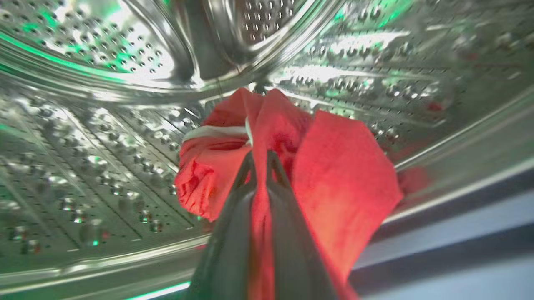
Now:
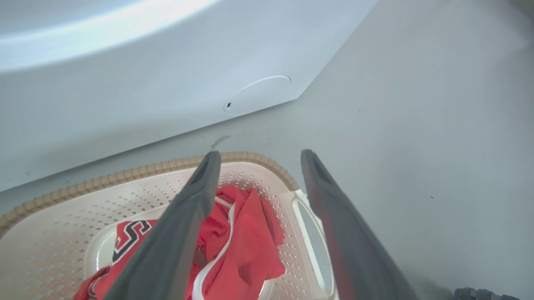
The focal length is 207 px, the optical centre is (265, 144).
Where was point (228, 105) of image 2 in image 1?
out of view
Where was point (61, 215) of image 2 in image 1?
out of view
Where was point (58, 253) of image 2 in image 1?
out of view
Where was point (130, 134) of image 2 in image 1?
out of view
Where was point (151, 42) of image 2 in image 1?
out of view
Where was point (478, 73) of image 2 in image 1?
out of view
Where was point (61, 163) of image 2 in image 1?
out of view
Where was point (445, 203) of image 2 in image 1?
out of view
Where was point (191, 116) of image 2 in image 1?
out of view
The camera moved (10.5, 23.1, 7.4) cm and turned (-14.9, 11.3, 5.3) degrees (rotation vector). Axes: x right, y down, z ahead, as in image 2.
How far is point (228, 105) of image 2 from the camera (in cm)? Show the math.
In image 1: out of view, so can't triangulate
Estimated depth ≈ 31.3 cm
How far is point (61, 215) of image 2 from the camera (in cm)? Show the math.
In image 1: out of view, so can't triangulate
Estimated depth ≈ 20.6 cm
